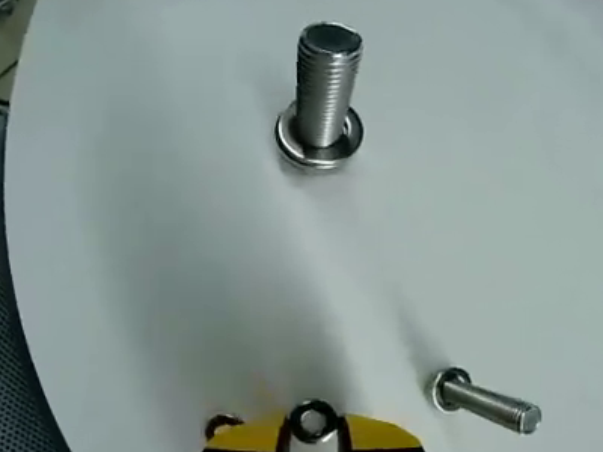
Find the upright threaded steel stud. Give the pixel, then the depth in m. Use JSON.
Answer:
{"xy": [327, 83], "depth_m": 0.096}

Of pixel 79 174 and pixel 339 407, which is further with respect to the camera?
pixel 79 174

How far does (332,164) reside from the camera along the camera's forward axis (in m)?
0.13

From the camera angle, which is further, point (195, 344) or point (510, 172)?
point (510, 172)

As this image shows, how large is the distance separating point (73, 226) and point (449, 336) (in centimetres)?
19.2

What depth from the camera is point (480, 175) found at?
0.494 feet

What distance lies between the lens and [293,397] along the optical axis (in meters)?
0.12

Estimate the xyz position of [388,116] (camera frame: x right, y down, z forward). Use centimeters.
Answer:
(4.5, -5.9, 15.7)

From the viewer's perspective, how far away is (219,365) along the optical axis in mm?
119

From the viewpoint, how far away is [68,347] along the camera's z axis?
0.381ft

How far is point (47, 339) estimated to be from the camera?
0.382 feet

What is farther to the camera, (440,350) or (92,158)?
(92,158)

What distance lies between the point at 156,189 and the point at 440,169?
13.9cm

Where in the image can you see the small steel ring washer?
(314, 421)

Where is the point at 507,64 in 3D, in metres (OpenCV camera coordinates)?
(0.155, -0.133, 0.185)

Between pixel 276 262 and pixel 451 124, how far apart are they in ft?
0.40

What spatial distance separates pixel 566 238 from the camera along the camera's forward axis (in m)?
0.14

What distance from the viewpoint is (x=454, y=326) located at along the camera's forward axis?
0.417 ft

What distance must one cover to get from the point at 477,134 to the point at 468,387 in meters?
0.14
